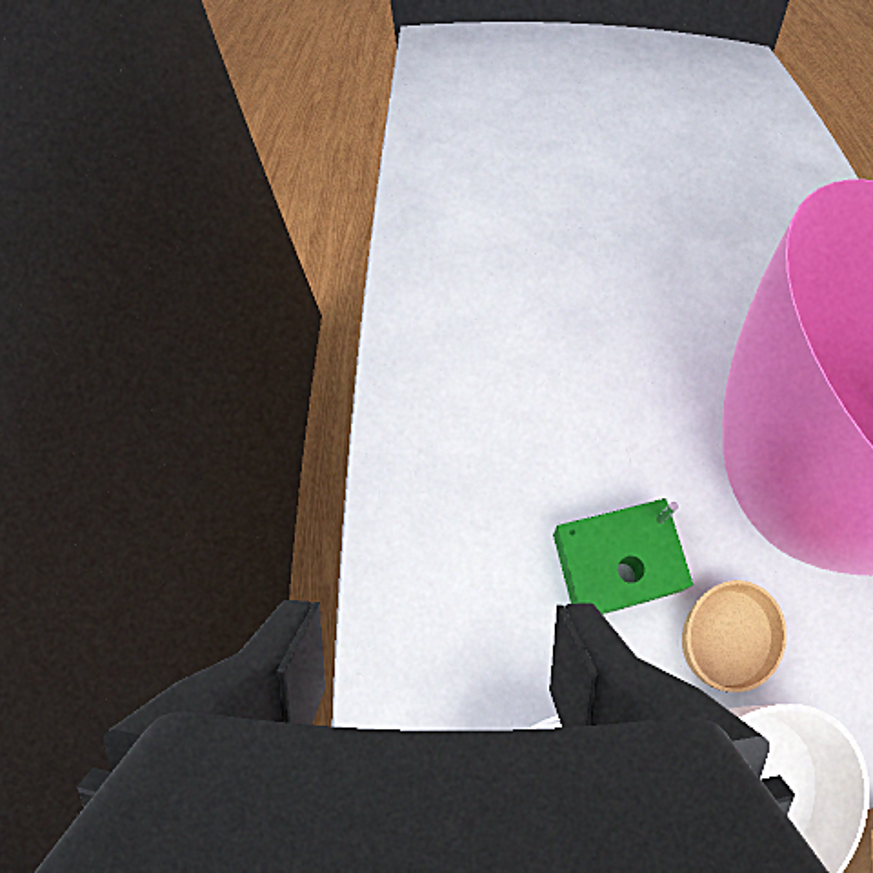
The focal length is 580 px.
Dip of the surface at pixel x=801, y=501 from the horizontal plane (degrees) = 84
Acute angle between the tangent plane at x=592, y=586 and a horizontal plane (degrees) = 0
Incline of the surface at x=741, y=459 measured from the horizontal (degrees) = 77
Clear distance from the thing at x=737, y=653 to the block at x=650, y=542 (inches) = 0.4
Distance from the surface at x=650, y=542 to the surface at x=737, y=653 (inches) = 4.3
